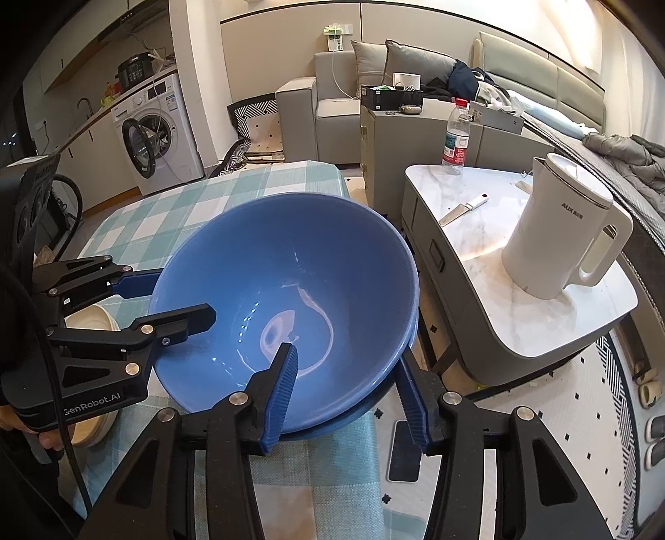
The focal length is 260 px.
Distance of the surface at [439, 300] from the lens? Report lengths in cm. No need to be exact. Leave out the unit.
53
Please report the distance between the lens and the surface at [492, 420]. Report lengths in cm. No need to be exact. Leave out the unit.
6
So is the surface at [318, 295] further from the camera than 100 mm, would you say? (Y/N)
Y
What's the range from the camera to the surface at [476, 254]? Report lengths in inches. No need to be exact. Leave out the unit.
16
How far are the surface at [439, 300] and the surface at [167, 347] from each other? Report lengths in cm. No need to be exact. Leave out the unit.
51
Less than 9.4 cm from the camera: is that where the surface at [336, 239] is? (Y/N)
N
